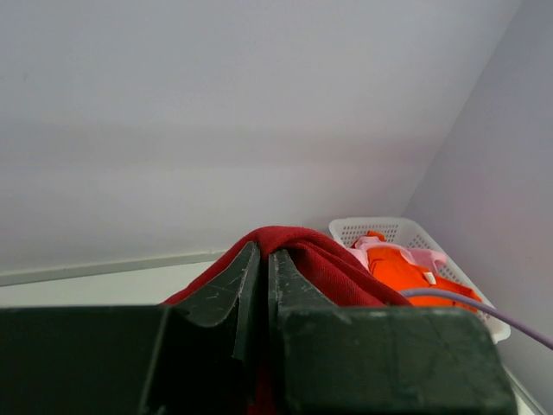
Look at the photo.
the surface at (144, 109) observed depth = 52.8 cm
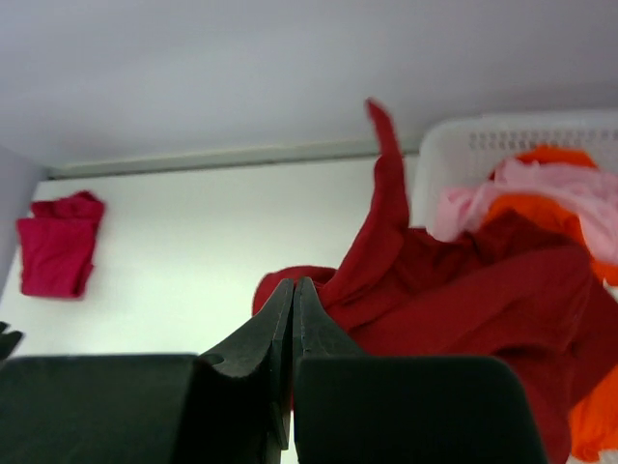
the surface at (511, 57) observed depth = 40.3 cm
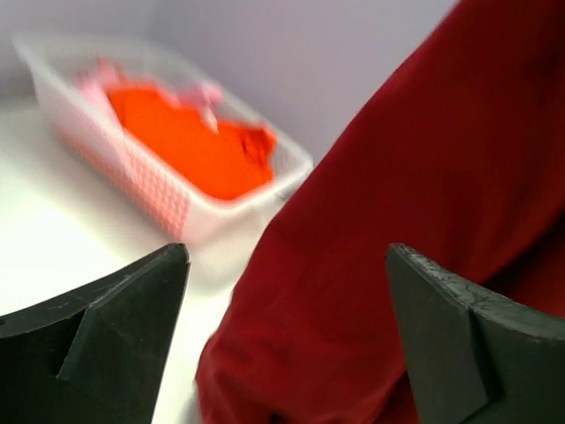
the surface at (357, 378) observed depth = 21.6 cm
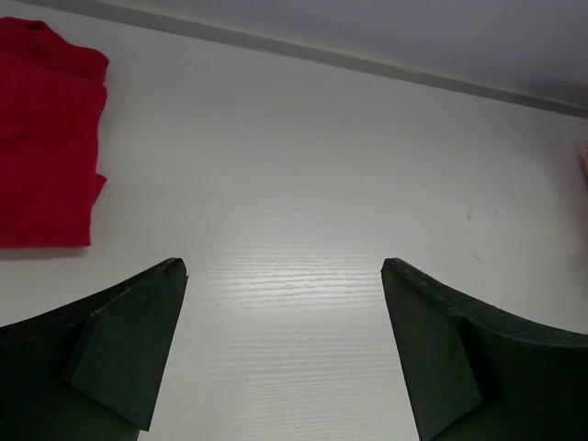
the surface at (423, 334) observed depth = 10.4 cm
